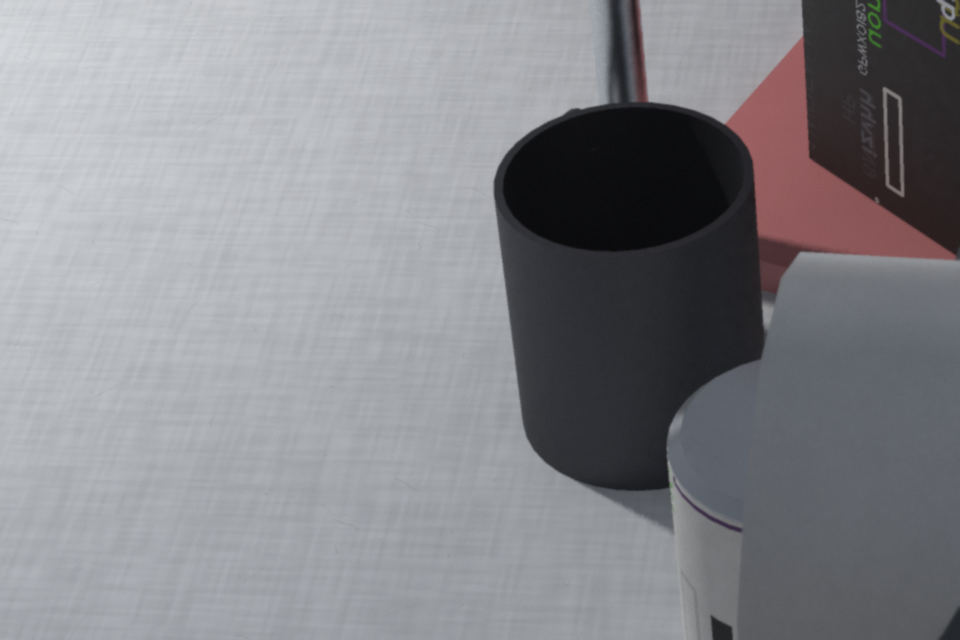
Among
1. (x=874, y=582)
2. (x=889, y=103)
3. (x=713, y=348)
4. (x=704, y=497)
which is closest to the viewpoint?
(x=874, y=582)

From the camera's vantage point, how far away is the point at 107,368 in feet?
3.69

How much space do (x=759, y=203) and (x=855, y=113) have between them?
0.164ft

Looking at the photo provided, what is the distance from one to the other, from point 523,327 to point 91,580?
0.543ft

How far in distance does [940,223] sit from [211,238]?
0.896ft

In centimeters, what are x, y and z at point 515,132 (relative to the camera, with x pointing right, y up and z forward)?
(1.4, 7.2, 121.1)

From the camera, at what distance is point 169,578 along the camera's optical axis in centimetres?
103.4

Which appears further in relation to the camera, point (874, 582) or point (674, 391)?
point (674, 391)

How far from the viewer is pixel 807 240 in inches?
43.99

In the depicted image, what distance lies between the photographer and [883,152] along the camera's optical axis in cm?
111.0

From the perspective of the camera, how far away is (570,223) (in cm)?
106.8

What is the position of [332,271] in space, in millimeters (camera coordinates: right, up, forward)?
(-54, 18, 1154)

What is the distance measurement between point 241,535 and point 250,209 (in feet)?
0.60

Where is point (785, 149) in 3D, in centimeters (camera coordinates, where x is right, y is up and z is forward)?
(11.3, 6.3, 116.1)

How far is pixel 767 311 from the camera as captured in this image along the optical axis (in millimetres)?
1110

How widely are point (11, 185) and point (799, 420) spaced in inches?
29.89

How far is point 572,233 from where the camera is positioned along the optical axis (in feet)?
3.52

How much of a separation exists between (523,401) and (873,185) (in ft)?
0.53

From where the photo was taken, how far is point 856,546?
0.49 metres

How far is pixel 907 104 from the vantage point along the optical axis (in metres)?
1.08

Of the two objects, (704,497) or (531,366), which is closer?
(704,497)

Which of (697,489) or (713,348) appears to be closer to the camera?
(697,489)

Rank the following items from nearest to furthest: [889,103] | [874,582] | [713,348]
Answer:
[874,582], [713,348], [889,103]
